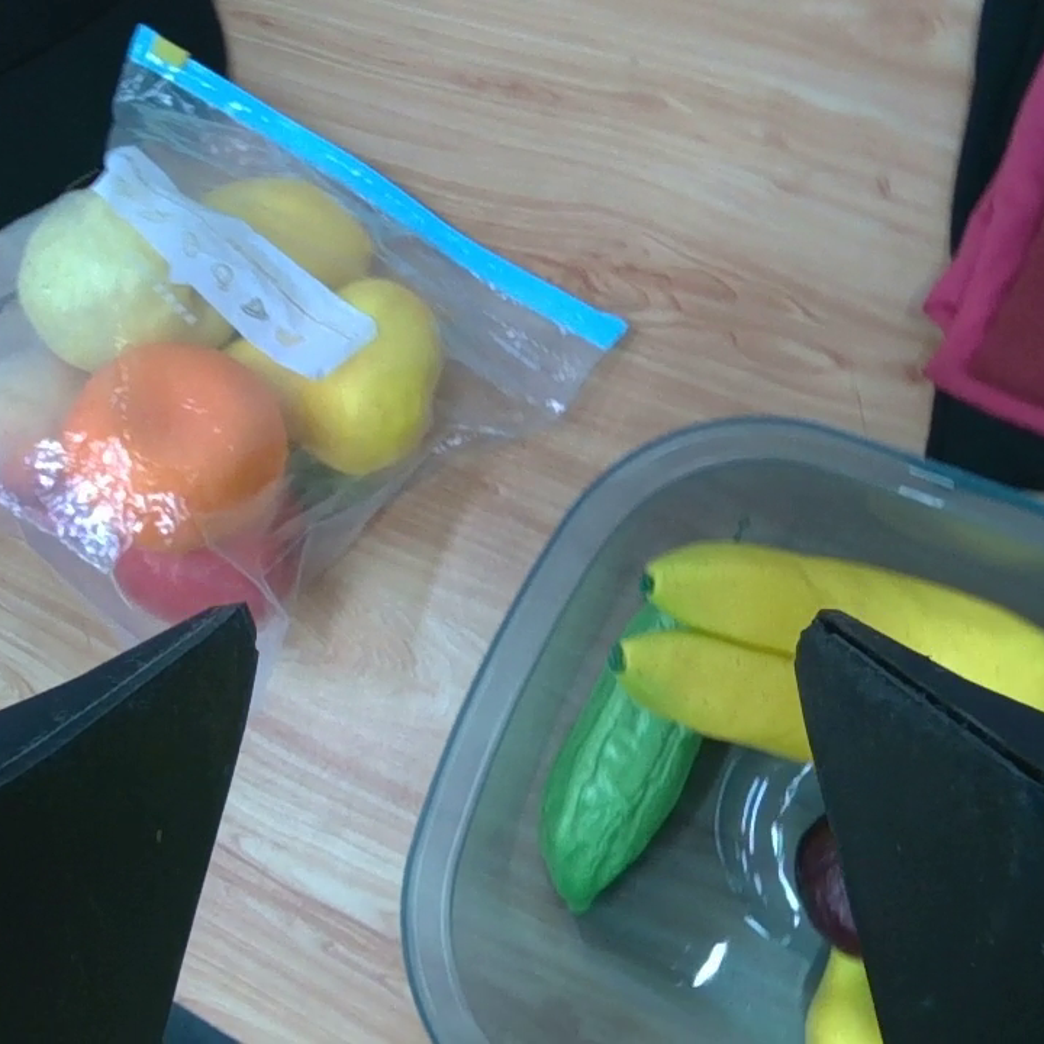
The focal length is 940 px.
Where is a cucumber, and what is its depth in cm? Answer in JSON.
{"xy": [628, 748], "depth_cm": 33.6}
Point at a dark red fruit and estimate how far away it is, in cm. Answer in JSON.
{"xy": [815, 904], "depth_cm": 31.0}
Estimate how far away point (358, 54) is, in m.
0.465
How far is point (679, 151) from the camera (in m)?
0.420
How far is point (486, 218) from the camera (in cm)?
43.5
